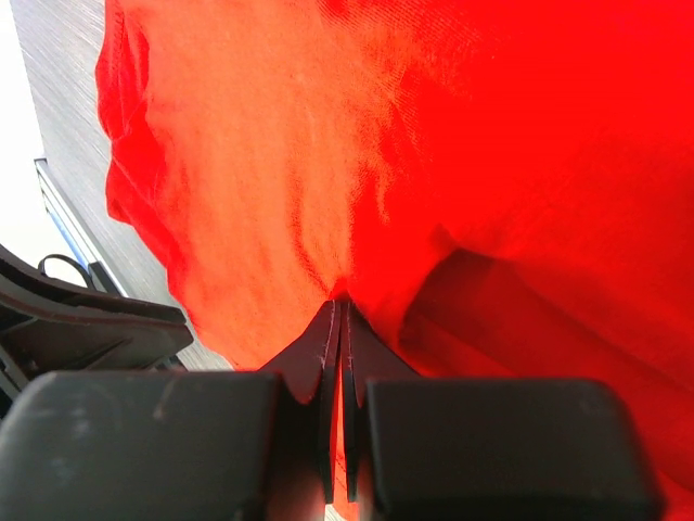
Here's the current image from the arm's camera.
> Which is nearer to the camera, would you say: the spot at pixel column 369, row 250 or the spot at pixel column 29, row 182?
the spot at pixel column 369, row 250
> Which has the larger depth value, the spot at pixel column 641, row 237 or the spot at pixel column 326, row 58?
the spot at pixel column 326, row 58
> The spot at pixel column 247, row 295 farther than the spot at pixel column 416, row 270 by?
7.9 centimeters
